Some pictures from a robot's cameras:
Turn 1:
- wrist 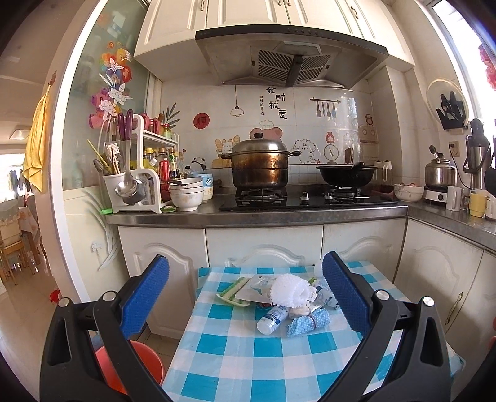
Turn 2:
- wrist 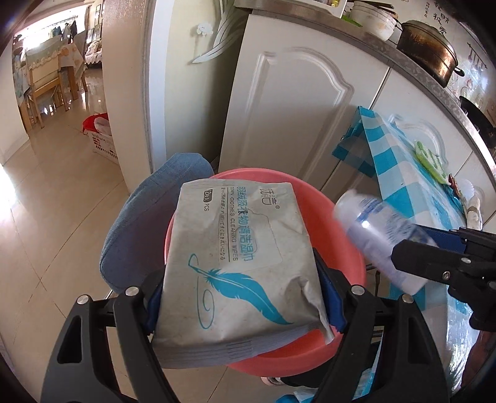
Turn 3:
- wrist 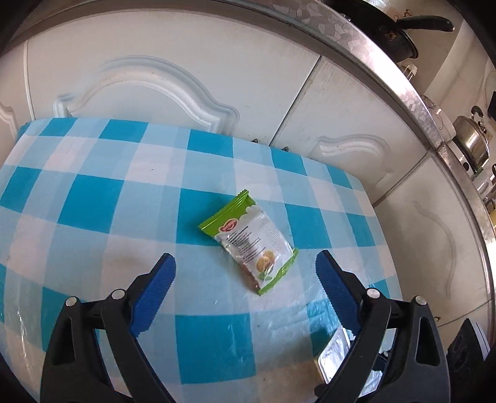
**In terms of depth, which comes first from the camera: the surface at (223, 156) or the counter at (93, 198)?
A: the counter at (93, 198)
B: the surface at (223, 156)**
A

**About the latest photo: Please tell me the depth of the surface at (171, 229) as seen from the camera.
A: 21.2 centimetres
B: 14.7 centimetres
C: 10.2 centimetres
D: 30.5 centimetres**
B

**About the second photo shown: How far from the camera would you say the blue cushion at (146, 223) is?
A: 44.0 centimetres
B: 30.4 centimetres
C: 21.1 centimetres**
C

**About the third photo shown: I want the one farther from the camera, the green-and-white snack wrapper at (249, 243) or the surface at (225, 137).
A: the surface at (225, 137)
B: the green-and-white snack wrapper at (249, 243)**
A

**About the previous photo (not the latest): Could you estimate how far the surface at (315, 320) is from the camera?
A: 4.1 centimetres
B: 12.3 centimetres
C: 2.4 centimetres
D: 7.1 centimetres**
D

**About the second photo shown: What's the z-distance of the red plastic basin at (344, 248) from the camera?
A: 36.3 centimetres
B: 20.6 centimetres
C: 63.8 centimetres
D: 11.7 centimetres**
B

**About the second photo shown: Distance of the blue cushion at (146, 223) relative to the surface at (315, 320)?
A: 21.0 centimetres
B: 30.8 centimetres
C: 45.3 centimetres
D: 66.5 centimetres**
A

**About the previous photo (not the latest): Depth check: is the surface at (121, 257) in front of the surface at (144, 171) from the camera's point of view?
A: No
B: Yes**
B

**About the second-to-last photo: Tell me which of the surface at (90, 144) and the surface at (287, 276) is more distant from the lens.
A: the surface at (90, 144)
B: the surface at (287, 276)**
A

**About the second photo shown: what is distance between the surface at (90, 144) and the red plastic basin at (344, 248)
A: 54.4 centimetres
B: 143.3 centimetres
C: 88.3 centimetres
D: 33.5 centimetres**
B

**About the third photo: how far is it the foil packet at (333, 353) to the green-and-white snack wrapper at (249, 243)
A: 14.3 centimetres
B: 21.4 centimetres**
A

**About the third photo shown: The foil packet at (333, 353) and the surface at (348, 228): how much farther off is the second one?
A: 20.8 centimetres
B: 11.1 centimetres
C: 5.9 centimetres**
B

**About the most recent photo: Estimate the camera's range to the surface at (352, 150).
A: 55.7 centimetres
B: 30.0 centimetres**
B

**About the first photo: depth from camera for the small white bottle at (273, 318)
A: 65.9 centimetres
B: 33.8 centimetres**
B

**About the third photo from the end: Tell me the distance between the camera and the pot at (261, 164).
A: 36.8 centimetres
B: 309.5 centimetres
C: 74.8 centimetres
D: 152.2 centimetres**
C

